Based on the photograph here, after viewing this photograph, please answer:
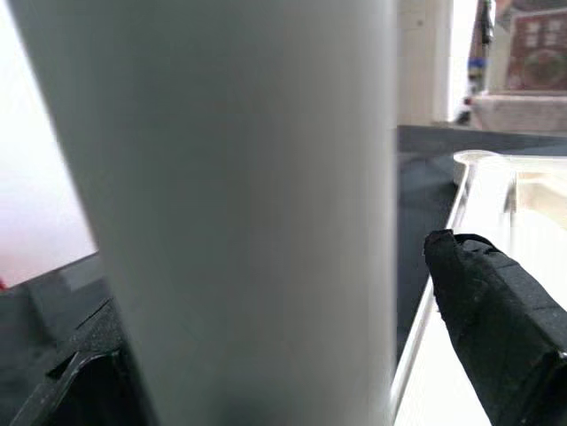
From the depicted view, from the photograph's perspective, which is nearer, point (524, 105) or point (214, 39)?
point (214, 39)

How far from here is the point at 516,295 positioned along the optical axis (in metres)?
0.066

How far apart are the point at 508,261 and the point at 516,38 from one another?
1078 millimetres

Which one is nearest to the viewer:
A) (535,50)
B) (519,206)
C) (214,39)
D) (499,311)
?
(214,39)

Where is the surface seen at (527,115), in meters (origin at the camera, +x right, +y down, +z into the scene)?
(0.619, -0.237, 0.905)

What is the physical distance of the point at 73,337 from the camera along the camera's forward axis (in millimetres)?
68

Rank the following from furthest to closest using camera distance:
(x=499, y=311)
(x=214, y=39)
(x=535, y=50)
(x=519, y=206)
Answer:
(x=535, y=50), (x=519, y=206), (x=499, y=311), (x=214, y=39)

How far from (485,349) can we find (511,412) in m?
0.011

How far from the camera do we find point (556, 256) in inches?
10.09

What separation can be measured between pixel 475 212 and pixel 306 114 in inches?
12.70

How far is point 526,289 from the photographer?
6.7 cm

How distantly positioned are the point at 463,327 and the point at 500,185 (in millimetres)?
336

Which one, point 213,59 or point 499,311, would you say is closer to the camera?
point 213,59

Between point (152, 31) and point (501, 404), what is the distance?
0.276 ft

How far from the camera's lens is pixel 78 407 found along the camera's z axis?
2.35 inches

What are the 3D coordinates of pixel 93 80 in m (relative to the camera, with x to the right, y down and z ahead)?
(-0.025, -0.017, 0.047)

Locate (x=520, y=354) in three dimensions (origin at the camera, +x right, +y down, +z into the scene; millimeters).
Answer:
(41, 25, 62)

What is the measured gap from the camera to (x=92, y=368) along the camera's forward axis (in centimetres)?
6.1

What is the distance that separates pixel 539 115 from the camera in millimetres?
889

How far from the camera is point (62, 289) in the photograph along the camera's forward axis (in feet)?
1.187

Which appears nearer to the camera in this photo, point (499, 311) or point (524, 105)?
point (499, 311)

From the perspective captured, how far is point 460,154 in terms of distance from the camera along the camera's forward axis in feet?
1.513

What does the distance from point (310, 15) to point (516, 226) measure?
1.057 feet
